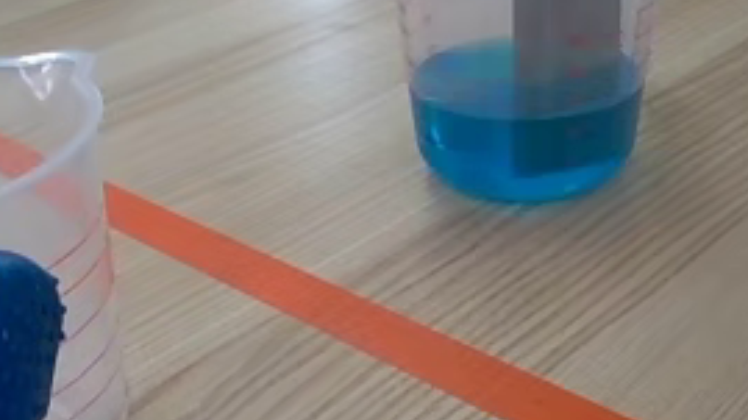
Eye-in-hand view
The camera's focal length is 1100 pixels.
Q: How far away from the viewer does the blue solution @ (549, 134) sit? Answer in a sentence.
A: The blue solution @ (549, 134) is at a depth of 349 mm.
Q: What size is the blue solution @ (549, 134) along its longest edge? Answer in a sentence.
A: At its longest, the blue solution @ (549, 134) measures roughly 75 mm.
